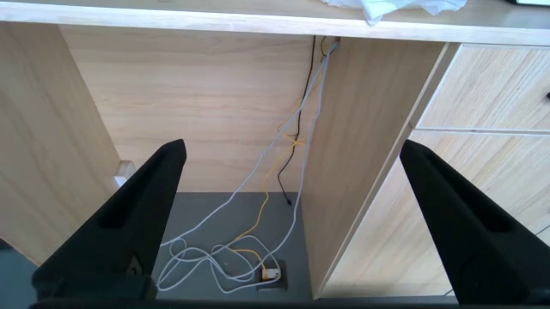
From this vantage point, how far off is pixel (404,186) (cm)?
Roughly 47.9 cm from the viewpoint.

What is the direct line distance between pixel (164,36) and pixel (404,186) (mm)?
roughly 664 mm

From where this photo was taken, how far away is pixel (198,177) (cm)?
Estimated at 110.7 cm.

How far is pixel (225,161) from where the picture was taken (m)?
Somewhere near 1.053 m.

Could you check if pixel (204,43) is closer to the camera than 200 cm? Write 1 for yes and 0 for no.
1

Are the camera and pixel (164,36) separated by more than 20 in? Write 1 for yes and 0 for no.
1

